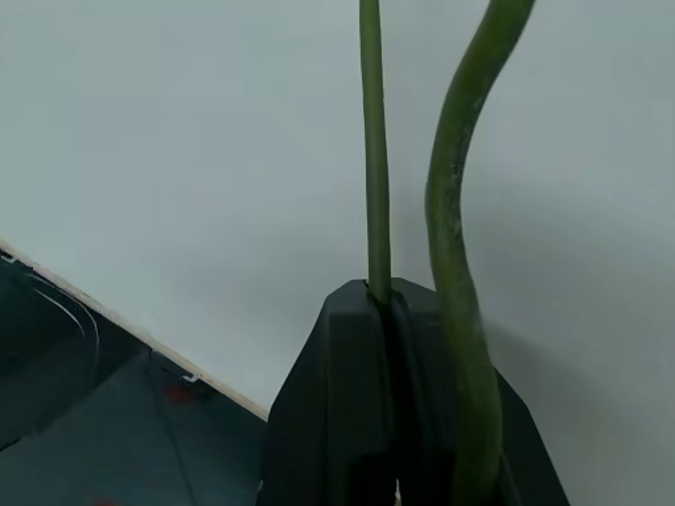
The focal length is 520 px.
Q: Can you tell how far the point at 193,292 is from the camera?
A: 12.7cm.
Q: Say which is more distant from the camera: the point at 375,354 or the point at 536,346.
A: The point at 536,346.
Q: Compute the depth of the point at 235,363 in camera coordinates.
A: 12.3cm.
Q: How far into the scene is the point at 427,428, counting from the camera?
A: 6.4cm.
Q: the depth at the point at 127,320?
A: 12.8cm.
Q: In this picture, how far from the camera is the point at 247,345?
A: 12.4cm.
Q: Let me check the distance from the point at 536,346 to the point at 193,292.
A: 7.8cm.
